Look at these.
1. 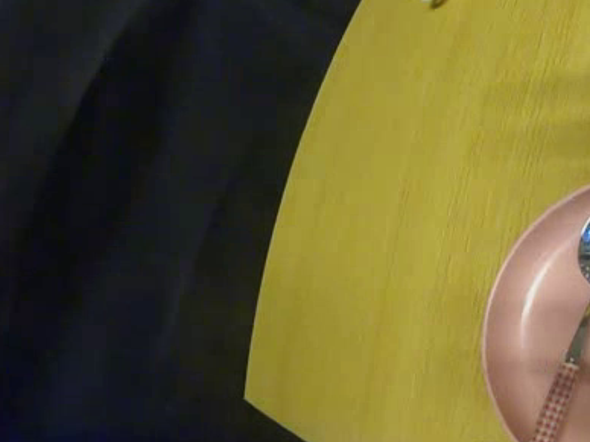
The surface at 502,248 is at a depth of 0.325 meters.
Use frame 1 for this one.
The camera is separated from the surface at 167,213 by 0.923 meters.
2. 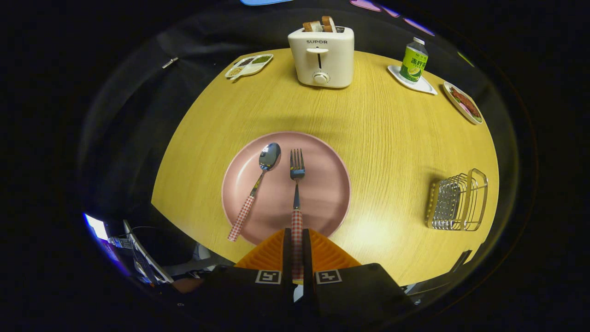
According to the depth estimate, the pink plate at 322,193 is 0.227 meters from the camera.
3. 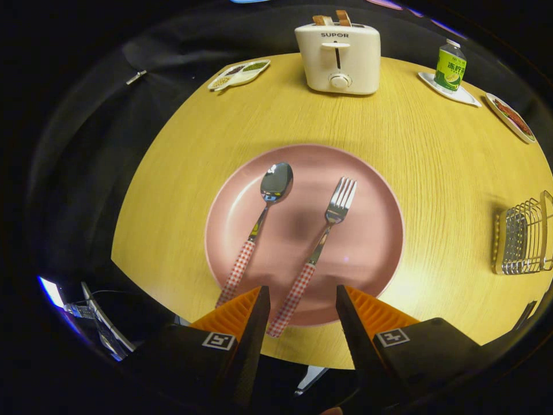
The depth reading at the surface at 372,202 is 0.179 meters.
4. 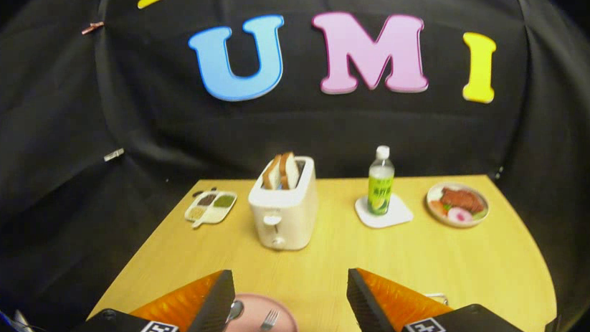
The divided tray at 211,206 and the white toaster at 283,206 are 0.391 meters apart.
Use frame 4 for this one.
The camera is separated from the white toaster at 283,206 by 0.474 meters.
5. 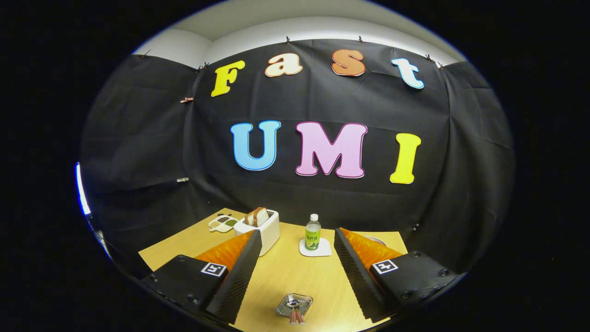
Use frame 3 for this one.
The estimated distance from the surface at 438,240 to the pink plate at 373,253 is 0.082 meters.
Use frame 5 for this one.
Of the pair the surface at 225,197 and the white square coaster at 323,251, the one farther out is the surface at 225,197.
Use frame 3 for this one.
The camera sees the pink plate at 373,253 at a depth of 0.163 meters.
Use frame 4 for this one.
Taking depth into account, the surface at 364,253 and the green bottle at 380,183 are 0.195 meters apart.
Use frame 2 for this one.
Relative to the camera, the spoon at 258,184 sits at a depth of 0.244 meters.
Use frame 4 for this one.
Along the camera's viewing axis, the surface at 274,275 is 0.471 meters out.
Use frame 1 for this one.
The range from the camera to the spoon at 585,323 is 0.245 meters.
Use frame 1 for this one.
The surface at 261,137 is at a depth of 0.967 meters.
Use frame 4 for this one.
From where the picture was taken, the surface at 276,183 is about 0.542 meters away.
